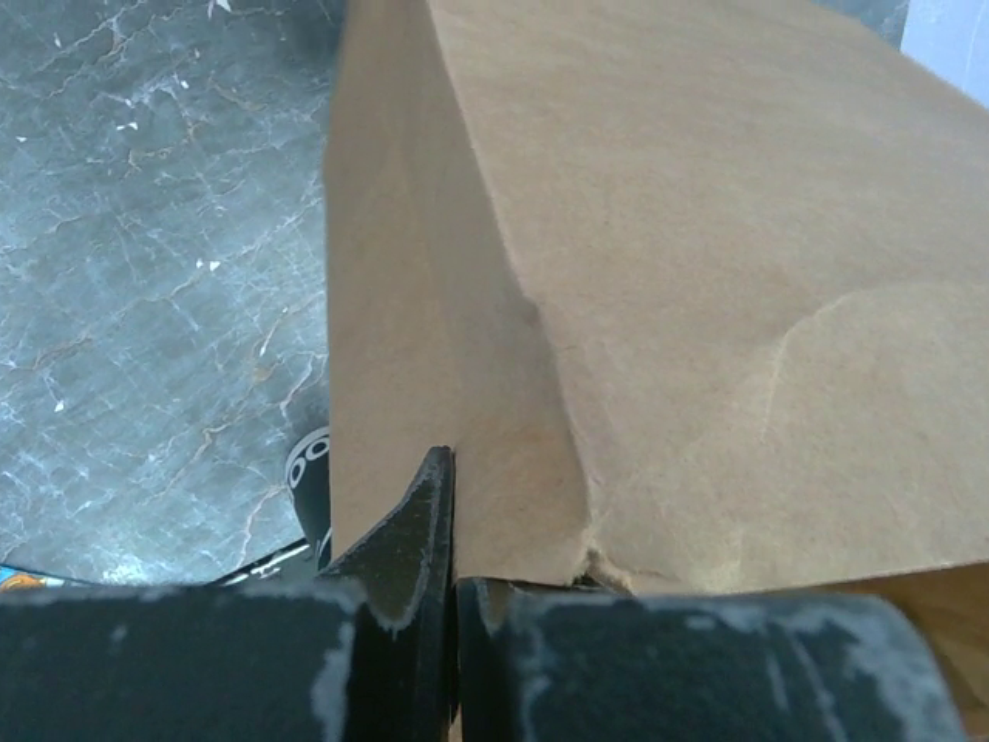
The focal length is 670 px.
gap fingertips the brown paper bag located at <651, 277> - 61 mm
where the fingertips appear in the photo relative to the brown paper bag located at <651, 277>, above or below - below
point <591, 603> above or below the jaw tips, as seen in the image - below
